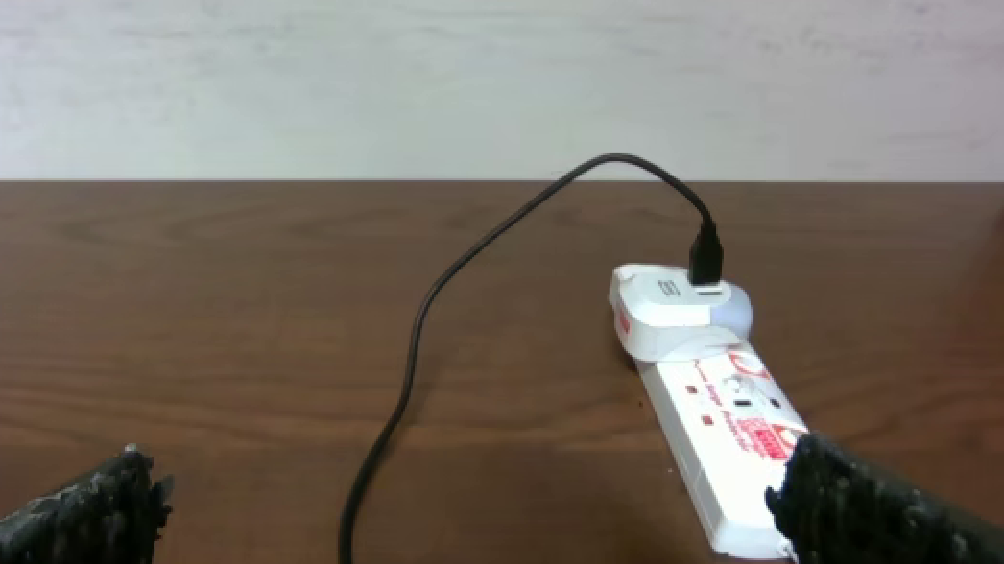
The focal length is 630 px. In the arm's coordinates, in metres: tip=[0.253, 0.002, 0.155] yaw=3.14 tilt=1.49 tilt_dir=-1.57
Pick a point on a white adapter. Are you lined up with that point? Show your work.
White adapter: at (730, 419)
Spot straight below the gripper: below the picture
Error right in the picture ≈ 0.133 m
Error up in the picture ≈ 0.165 m
Picture right, in the arm's axes = (cos(yaw), sin(yaw)) = (cos(3.14), sin(3.14)) = (-1.000, 0.002)
Picture up, in the arm's axes = (-sin(yaw), cos(yaw)) = (-0.002, -1.000)
Move = error right × picture right + error up × picture up = 0.133 × (-1.000, 0.002) + 0.165 × (-0.002, -1.000) = (-0.133, -0.165) m
Target = tip + move = (0.253, 0.002) + (-0.133, -0.165) = (0.120, -0.163) m
Length of the move = √((-0.133)² + (-0.165)²) = 0.212 m
Lined up (within 0.02 m)? 0.212 ≥ 0.02, so no
